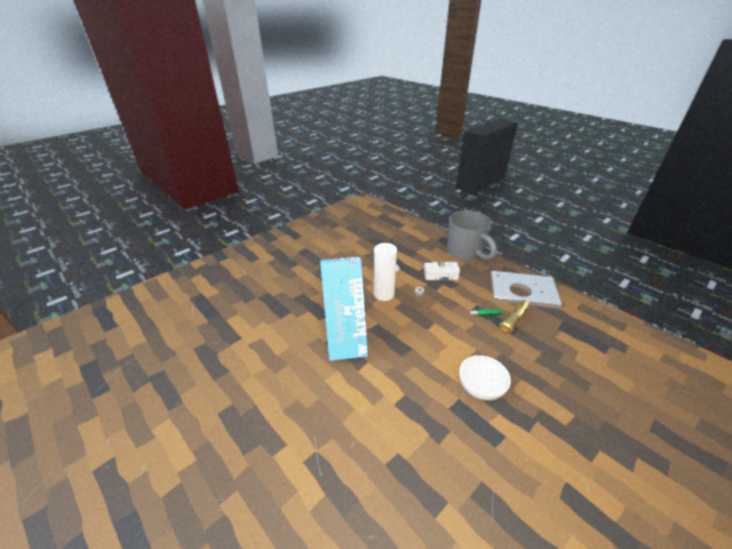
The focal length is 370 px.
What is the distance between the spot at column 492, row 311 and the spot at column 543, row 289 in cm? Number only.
10.8
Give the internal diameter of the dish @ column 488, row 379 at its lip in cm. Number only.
5.6
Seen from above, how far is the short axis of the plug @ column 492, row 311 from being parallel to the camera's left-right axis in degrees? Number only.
90
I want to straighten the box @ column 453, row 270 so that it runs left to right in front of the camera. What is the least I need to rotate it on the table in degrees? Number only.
1
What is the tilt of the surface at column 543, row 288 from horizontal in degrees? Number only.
0
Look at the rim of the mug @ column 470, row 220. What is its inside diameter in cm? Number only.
6.8
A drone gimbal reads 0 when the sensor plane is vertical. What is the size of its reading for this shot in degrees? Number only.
38
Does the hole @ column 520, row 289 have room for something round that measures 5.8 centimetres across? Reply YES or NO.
NO
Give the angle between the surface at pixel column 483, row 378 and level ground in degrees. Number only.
0
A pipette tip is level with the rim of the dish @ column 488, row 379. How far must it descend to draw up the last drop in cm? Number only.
1.4
